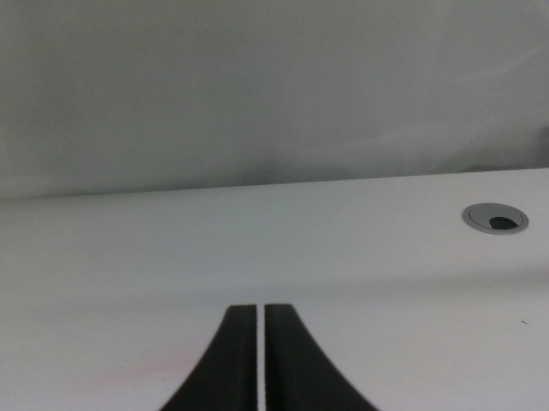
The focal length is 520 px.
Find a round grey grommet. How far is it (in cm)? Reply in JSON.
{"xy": [496, 218], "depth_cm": 48.3}
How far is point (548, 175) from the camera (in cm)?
55.6
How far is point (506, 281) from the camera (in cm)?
40.4
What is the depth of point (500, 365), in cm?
33.2
